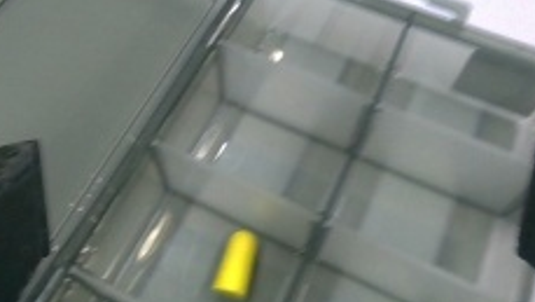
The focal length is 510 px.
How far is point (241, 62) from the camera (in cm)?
20.2
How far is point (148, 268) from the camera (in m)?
0.197
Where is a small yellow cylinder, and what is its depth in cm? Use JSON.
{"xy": [237, 268], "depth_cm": 18.5}
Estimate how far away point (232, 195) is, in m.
0.184
